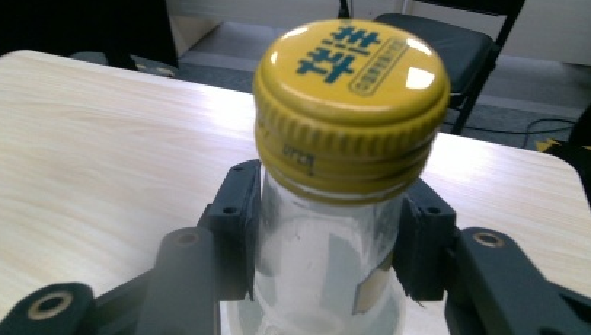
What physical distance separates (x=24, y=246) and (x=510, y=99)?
1.749 m

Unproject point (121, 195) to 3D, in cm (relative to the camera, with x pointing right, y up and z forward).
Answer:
(-16.6, -2.7, 29.7)

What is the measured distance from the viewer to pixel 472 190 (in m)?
0.295

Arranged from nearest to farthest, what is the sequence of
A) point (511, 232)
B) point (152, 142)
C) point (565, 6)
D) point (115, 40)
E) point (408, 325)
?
1. point (408, 325)
2. point (511, 232)
3. point (152, 142)
4. point (565, 6)
5. point (115, 40)

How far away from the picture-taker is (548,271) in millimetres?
242

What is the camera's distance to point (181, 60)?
1.763 meters

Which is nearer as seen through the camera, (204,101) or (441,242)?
(441,242)

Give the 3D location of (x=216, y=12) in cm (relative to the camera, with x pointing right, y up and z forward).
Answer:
(-38.7, 75.5, 152.0)

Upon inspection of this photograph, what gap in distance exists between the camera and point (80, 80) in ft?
1.437

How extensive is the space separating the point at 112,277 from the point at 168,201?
3.03 inches

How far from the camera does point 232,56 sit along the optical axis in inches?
69.92

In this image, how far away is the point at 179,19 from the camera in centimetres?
170.3

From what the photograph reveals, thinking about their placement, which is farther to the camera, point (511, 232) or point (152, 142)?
point (152, 142)

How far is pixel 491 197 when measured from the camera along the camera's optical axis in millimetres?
289

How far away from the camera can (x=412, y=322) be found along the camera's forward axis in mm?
218

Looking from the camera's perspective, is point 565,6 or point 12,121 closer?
point 12,121

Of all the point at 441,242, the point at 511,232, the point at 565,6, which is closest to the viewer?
the point at 441,242

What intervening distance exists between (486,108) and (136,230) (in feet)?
5.273

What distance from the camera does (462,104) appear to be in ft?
2.813

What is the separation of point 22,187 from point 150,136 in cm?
13.0

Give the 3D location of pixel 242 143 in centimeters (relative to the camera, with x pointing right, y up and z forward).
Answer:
(-5.8, 2.6, 34.3)

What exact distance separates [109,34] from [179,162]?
1383 mm

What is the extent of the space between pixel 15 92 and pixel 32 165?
175 millimetres
